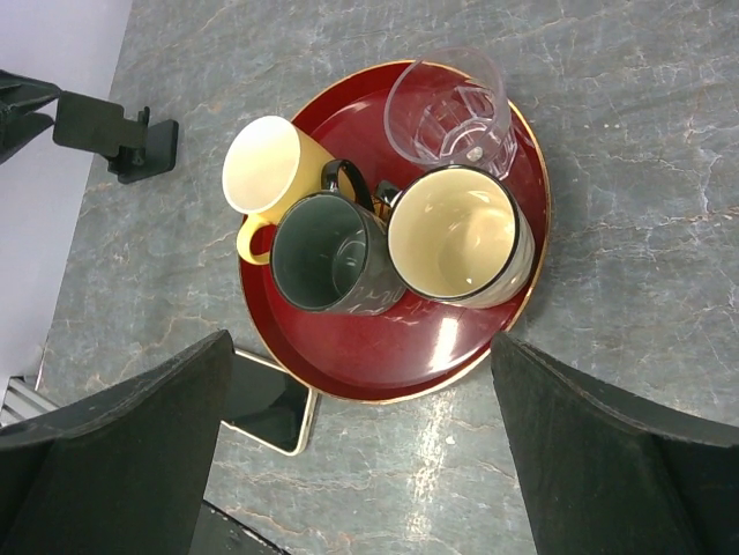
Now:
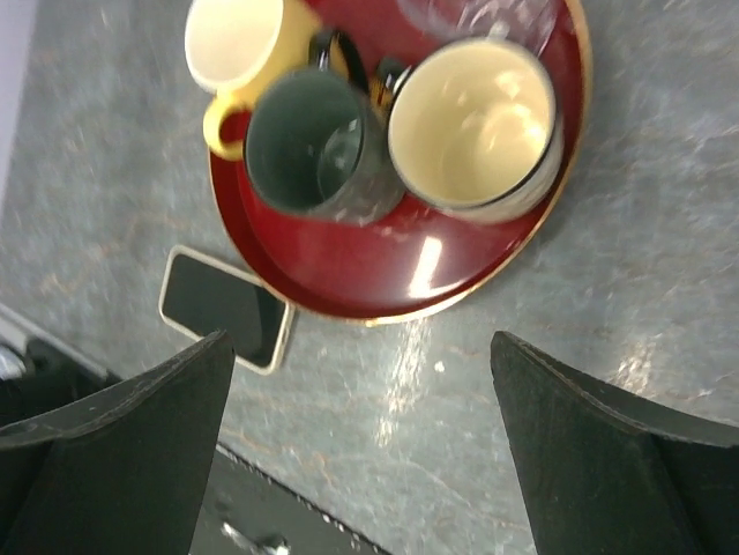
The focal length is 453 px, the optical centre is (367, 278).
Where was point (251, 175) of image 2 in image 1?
[276, 279]
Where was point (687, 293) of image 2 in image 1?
[659, 359]
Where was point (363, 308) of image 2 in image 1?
[379, 388]
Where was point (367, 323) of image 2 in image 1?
[383, 402]
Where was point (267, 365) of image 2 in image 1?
[293, 448]
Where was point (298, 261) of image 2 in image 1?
[318, 350]
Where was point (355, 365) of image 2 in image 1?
[373, 444]
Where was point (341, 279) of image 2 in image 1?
[357, 364]
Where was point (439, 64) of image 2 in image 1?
[424, 186]
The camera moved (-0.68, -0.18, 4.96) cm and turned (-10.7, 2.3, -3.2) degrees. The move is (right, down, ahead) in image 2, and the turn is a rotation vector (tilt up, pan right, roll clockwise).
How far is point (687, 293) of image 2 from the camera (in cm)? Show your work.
In image 1: (659, 359)
Lens distortion: small
Corrected for the turn = (659, 359) rotated by (10.7, -2.3, 3.2) degrees = (626, 288)
Shift in x = 626 - 687 = -61 px
Pixels from centre = 626 - 367 = 259 px
Depth = (focal length · move right - pixels from centre · move ahead) / shift = (453 · (-0.68) - 259 · 4.96) / (-61) = (-308.04 - 1284.64) / (-61) = -1592.68 / (-61) = 26.1 cm
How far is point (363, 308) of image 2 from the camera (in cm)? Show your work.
In image 1: (379, 388)
Lens distortion: small
Corrected for the turn = (379, 388) rotated by (10.7, -2.3, 3.2) degrees = (357, 301)
Shift in y = 301 - 308 = -7 px, too small to triangulate
Depth by eye ≈ 34.6 cm
